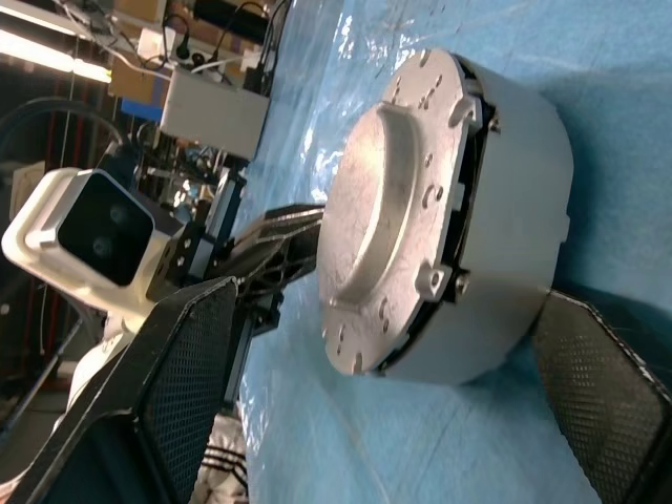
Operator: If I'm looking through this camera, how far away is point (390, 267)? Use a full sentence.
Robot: The distance from the camera to point (390, 267) is 9.3 centimetres.
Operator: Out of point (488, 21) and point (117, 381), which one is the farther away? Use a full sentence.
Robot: Looking at point (488, 21) and point (117, 381), the one further back is point (488, 21).
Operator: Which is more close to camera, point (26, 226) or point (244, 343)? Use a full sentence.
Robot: In the comparison between point (26, 226) and point (244, 343), the closer to the camera is point (26, 226).
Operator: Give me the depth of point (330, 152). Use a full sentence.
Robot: The range from the camera to point (330, 152) is 29.8 centimetres.
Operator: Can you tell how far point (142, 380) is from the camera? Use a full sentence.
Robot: The z-distance from the camera to point (142, 380) is 6.1 centimetres.
